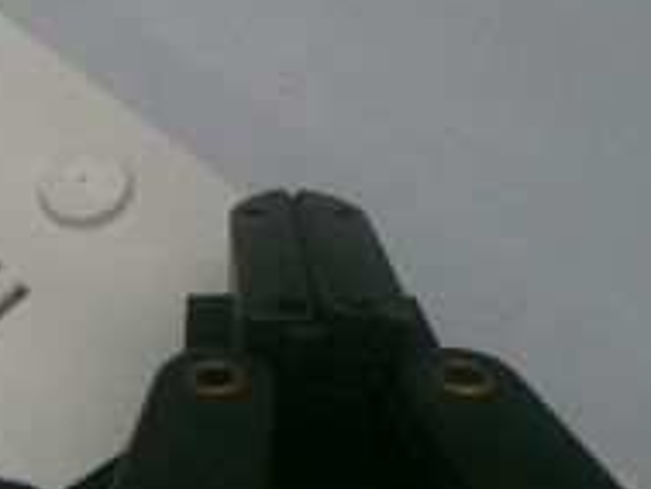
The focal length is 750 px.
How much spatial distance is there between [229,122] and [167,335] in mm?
73

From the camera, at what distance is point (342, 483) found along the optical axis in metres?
0.08

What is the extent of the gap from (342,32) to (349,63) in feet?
0.03

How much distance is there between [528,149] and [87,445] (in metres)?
0.12

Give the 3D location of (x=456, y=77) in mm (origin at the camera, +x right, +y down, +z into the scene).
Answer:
(31, -40, 185)

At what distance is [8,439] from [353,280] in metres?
0.05

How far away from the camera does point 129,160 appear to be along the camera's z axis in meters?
0.12

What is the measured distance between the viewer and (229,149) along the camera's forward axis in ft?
0.53

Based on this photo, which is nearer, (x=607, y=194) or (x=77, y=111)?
(x=77, y=111)

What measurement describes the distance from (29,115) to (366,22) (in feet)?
0.32

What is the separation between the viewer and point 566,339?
156 millimetres

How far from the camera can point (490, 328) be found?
0.15 meters

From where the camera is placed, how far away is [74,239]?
11.1 centimetres

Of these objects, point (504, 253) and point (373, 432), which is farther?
point (504, 253)

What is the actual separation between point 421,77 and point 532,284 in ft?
0.18

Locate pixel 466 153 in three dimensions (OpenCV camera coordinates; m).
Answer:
(0.031, -0.021, 0.174)

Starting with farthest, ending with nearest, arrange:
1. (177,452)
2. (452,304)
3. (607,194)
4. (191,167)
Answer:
(607,194), (452,304), (191,167), (177,452)

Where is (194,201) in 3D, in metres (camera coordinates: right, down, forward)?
(-0.021, -0.007, 0.119)

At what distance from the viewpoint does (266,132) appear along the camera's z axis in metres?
0.17

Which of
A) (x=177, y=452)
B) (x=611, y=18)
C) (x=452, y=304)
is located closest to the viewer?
(x=177, y=452)

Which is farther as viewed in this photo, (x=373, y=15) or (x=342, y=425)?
(x=373, y=15)

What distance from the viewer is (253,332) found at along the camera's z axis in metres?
0.07

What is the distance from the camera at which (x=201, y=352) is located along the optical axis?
0.07m
